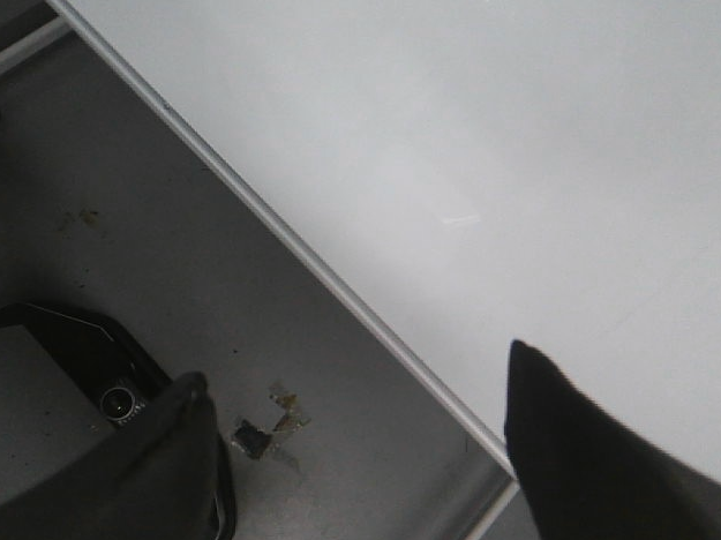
Can you tell if point <471, 275> is closer to the camera than point <456, 524>? Yes or no? -> yes
Based on this photo, what's the distance between point <24, 525> and point <463, 190>? -> 0.327 m
How much farther into the scene does point <271, 30> lie than point <697, 235>? -> 0.087 m
Please tell me the depth of point <171, 73> as seen from the camera. -> 0.456 m
Camera distance of point <24, 525>? -> 0.064 m
what is distance of point <463, 190> to the camera -> 0.364 m
Q: distance between point <697, 235> and point <456, 524>? -> 0.949 m
